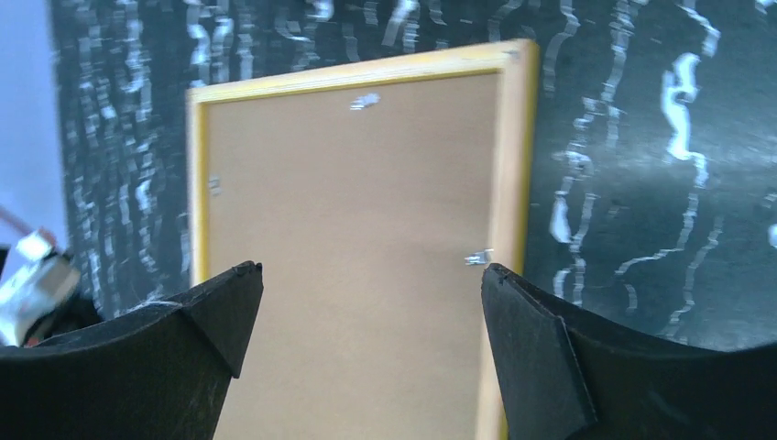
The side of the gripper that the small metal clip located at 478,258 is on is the right.
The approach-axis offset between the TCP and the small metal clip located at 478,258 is 0.071 m.
